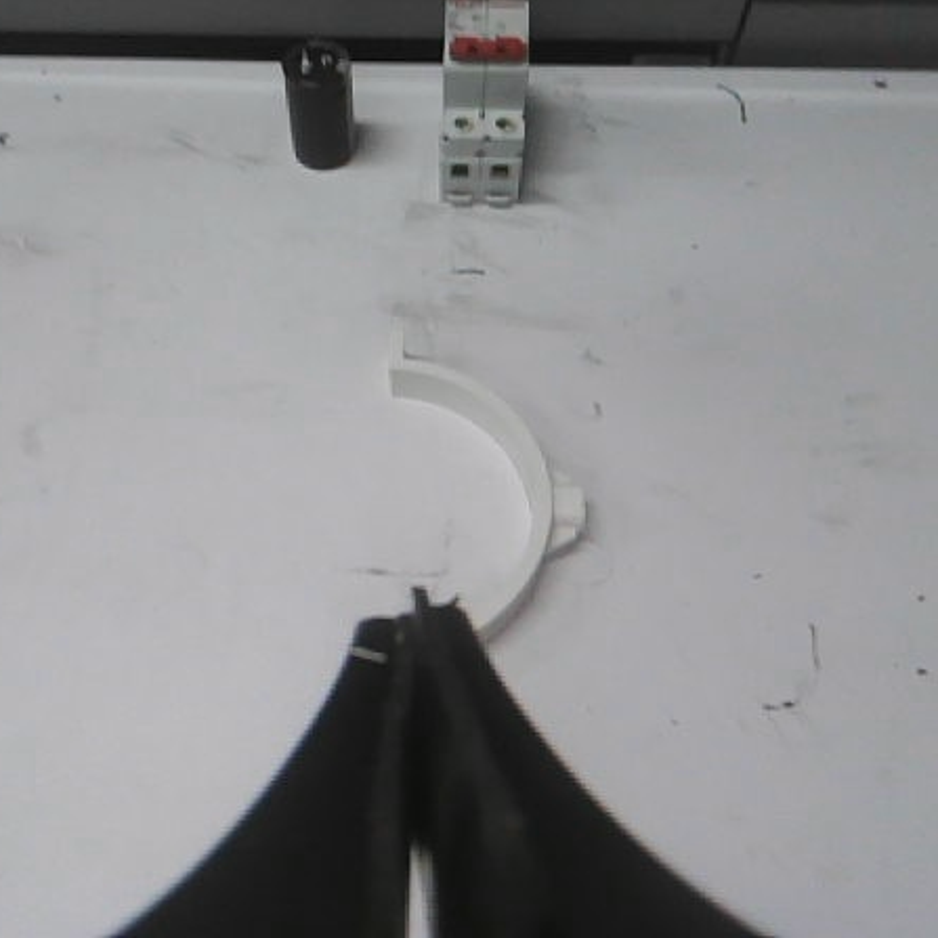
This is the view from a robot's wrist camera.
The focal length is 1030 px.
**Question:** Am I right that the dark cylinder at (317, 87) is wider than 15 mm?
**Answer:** yes

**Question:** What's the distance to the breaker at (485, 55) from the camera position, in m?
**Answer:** I'd estimate 0.420 m.

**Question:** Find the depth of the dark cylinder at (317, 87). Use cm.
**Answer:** Looks like 44.6 cm.

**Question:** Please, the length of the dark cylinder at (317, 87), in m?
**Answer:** Around 0.057 m long.

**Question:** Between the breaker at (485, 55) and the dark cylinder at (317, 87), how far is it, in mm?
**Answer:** About 75 mm, straight-line.

